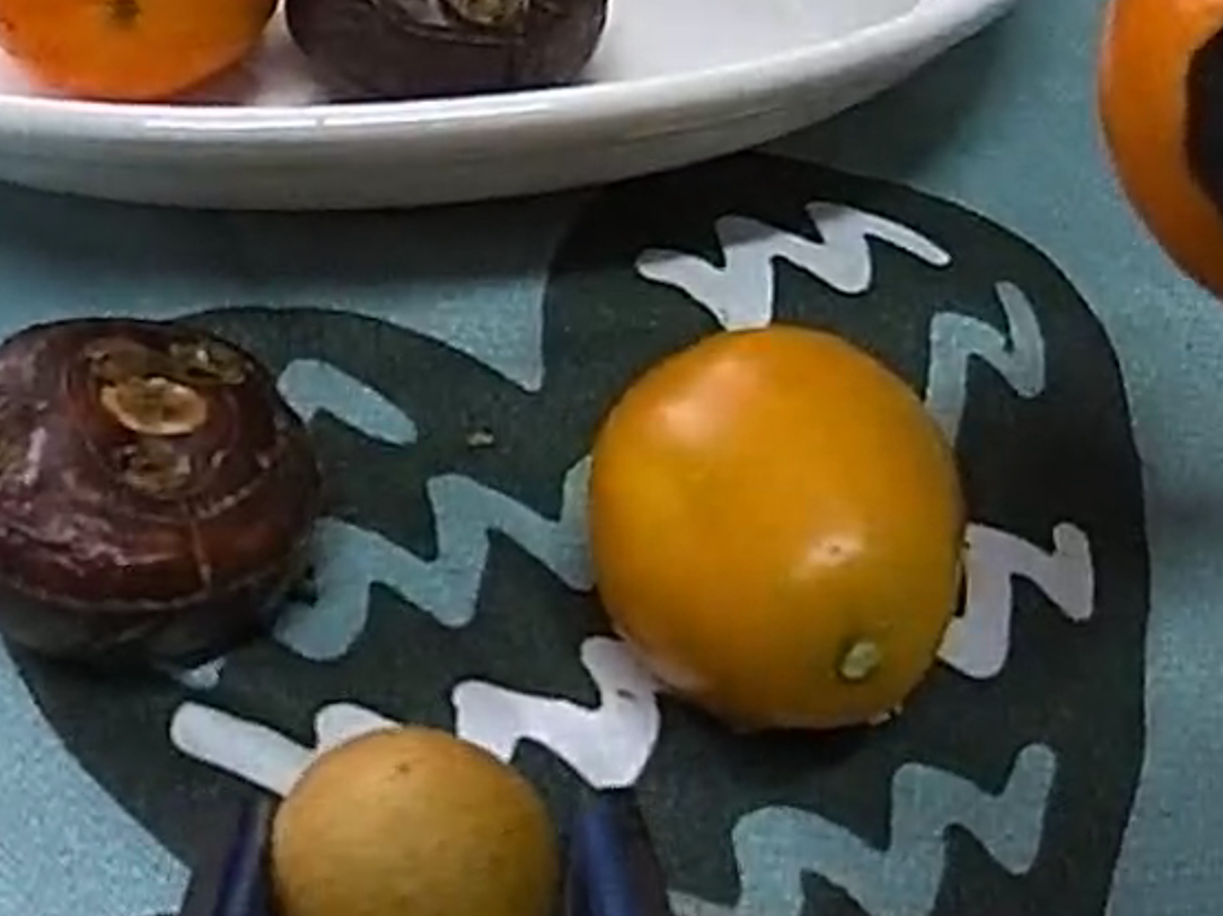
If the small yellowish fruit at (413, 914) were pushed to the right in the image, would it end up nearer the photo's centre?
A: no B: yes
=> B
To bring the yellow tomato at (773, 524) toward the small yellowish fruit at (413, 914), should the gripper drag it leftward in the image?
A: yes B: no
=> A
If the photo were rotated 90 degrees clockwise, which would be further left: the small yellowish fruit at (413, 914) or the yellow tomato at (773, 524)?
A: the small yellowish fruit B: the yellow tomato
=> A
